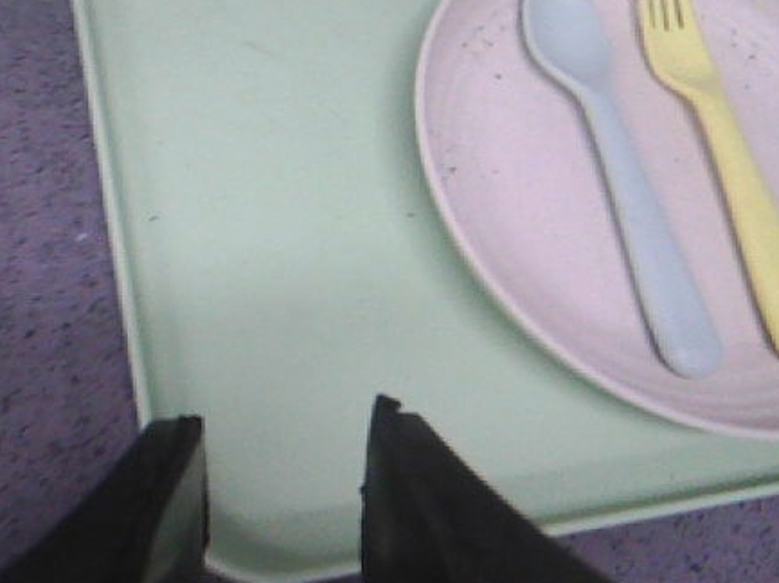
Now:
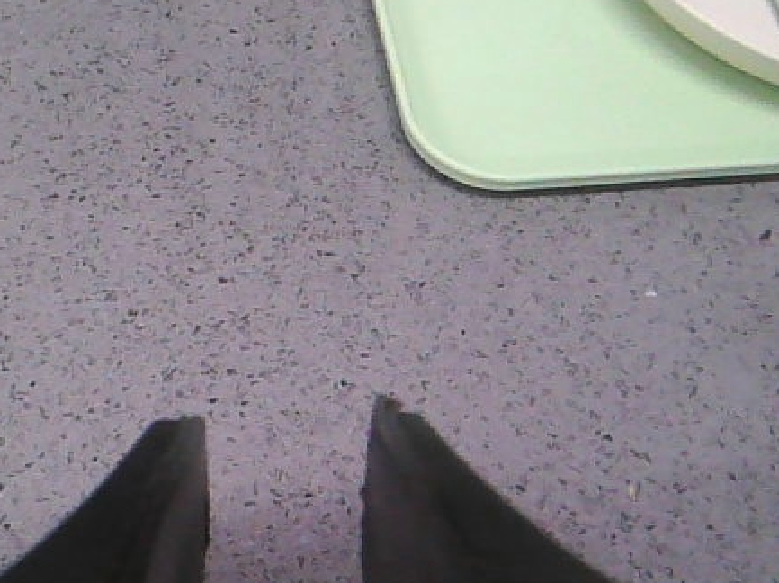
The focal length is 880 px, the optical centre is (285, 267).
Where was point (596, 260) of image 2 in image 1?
out of view
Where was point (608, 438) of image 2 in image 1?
out of view
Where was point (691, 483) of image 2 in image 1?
out of view
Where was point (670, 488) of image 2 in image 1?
out of view
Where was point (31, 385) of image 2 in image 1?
out of view
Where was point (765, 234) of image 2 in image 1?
out of view
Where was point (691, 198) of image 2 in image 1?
hidden
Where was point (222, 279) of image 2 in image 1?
out of view
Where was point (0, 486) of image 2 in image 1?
out of view
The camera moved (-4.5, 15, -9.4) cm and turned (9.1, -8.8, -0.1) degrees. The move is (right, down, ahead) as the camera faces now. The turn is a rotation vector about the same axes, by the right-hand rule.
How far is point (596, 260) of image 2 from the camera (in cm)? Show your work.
In image 1: out of view, so can't triangulate
Depth by eye ≈ 30.5 cm
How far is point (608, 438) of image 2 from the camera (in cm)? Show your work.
In image 1: out of view, so can't triangulate
Depth by eye ≈ 27.0 cm
